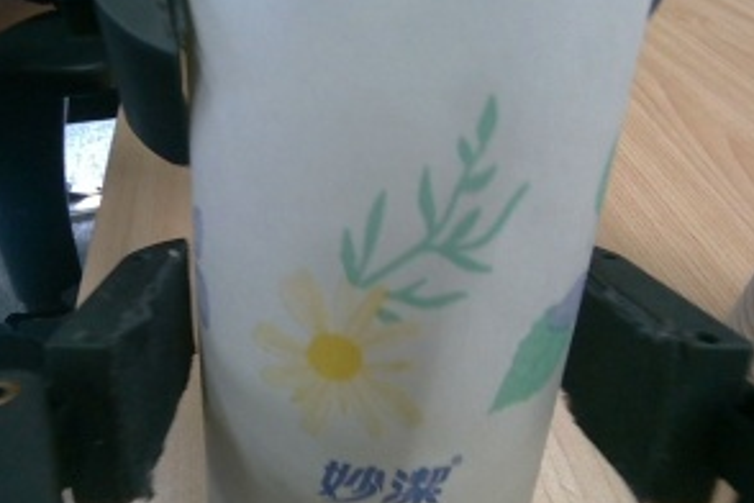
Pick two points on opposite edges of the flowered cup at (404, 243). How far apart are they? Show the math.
Actual span: about 5.0 cm
Edge pixels: (198, 243), (591, 243)
Span in the image = 591 - 198 = 393 px
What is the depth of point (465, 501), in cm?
7.4
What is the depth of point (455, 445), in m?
0.070
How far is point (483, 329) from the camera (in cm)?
6.5
